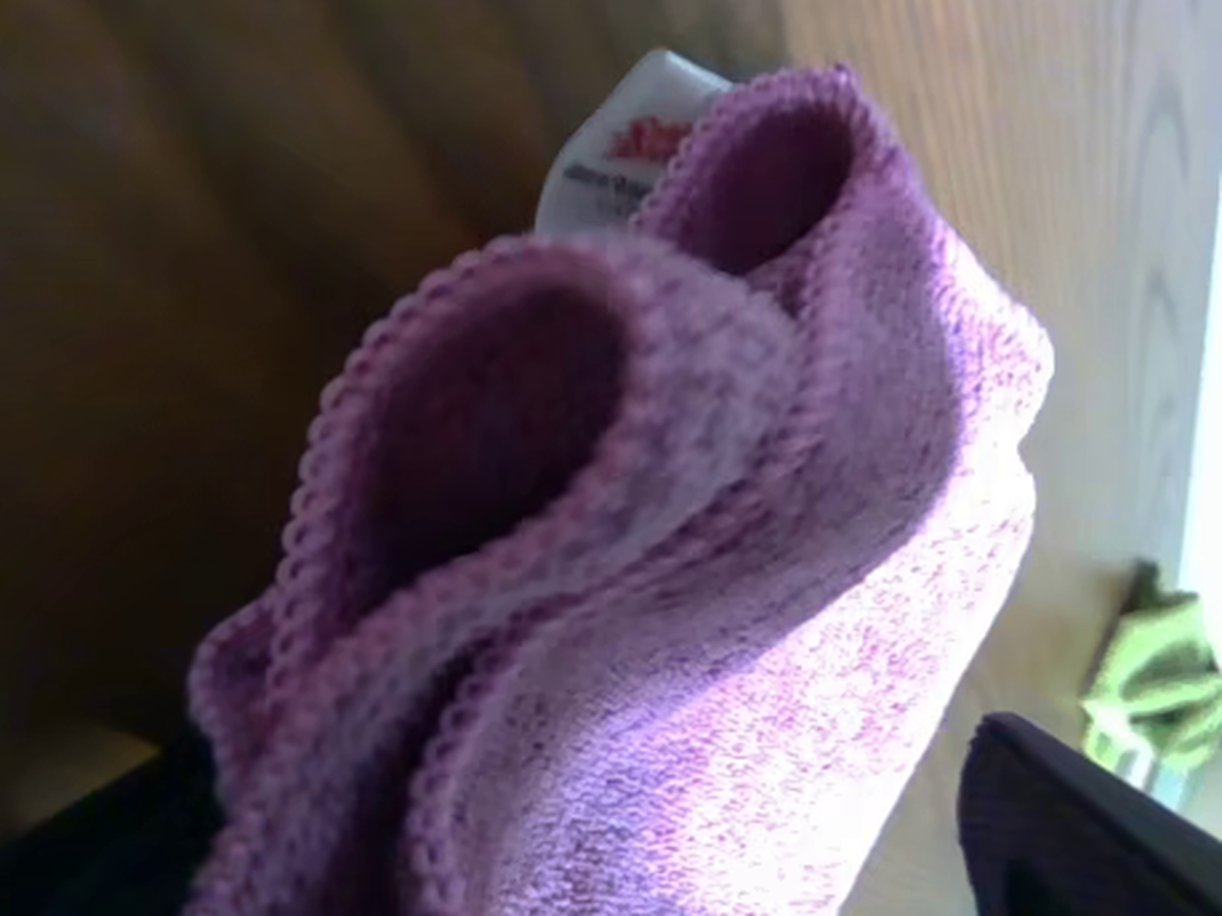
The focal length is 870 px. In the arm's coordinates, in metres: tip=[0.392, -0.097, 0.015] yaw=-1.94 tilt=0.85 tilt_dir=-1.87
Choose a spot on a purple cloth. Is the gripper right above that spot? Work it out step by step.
Purple cloth: at (573, 688)
Spot straight below the gripper: (599, 748)
Error right in the image: about -0.008 m
Error up in the image: about 0.015 m
Image right, in the arm's axes = (cos(yaw), sin(yaw)) = (cos(-1.94), sin(-1.94)) = (-0.361, -0.933)
Image up, in the arm's axes = (-sin(yaw), cos(yaw)) = (0.933, -0.361)
Move = error right * image right + error up * image up = -0.008 * (-0.361, -0.933) + 0.015 * (0.933, -0.361) = (0.017, 0.002) m
Target = tip + move = (0.392, -0.097) + (0.017, 0.002) = (0.409, -0.095) m
Length of the move = sqrt(0.017^2 + 0.002^2) = 0.017 m
Lined up (within 0.02 m)? 0.017 < 0.02, so yes
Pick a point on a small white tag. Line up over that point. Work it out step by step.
Small white tag: at (616, 155)
Spot straight below the gripper: (599, 748)
Error right in the image: about 0.028 m
Error up in the image: about 0.060 m
Image right, in the arm's axes = (cos(yaw), sin(yaw)) = (cos(-1.94), sin(-1.94)) = (-0.361, -0.933)
Image up, in the arm's axes = (-sin(yaw), cos(yaw)) = (0.933, -0.361)
Move = error right * image right + error up * image up = 0.028 * (-0.361, -0.933) + 0.060 * (0.933, -0.361) = (0.046, -0.048) m
Target = tip + move = (0.392, -0.097) + (0.046, -0.048) = (0.438, -0.145) m
Length of the move = sqrt(0.046^2 + (-0.048)^2) = 0.066 m
Lined up before moving (within 0.02 m)? 0.066 >= 0.02, so no
